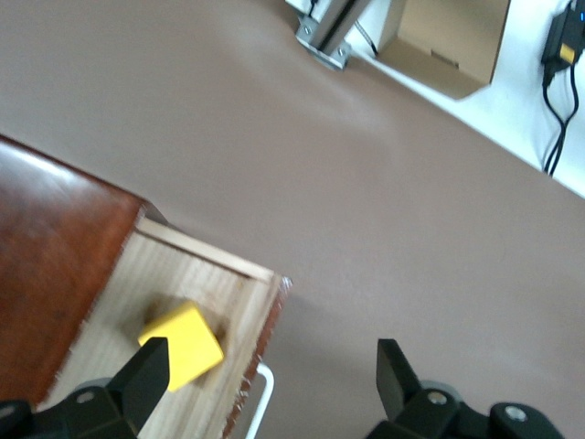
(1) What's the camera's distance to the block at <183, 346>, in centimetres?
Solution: 28.1cm
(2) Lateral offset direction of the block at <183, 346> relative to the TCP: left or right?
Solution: left
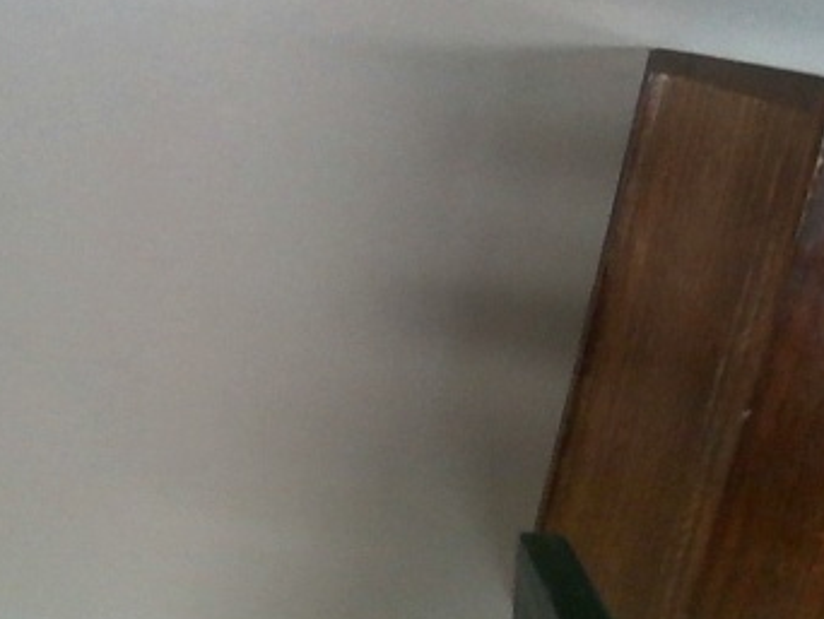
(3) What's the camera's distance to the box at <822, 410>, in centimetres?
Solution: 31.1cm
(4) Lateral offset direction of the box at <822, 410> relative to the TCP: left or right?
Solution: right
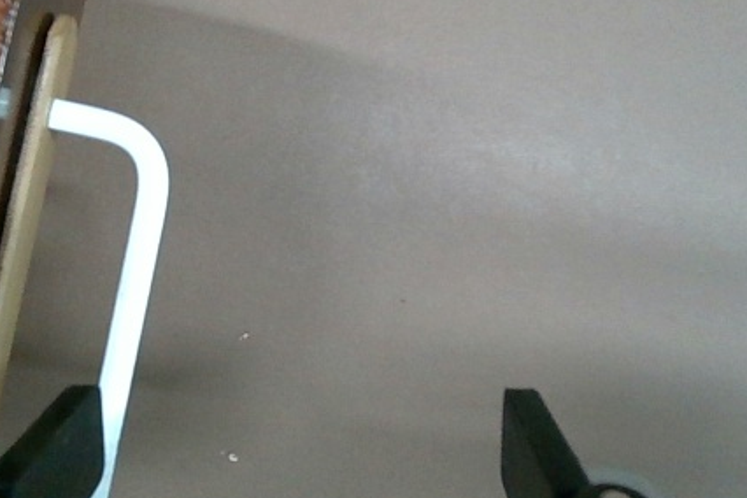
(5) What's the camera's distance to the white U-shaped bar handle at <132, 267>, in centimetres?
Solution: 13.9cm
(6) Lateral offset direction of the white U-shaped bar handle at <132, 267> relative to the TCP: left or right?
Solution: left
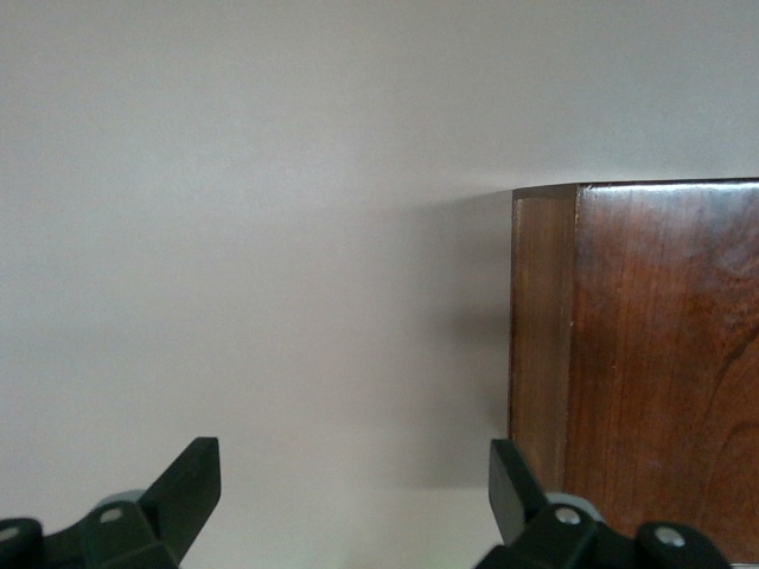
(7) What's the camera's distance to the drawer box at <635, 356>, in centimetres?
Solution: 38.1cm
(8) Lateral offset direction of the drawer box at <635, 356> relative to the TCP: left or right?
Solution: right
